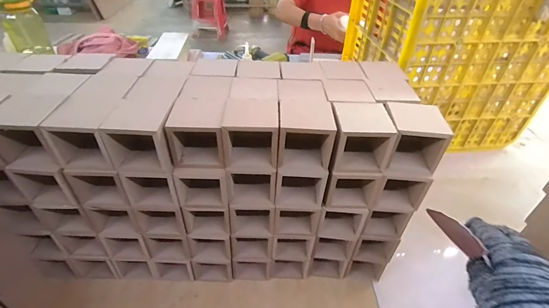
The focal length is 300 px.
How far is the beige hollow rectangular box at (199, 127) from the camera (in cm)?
38.3
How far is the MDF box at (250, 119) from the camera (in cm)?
38.1
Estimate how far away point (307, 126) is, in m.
0.352
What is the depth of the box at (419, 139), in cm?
36.4
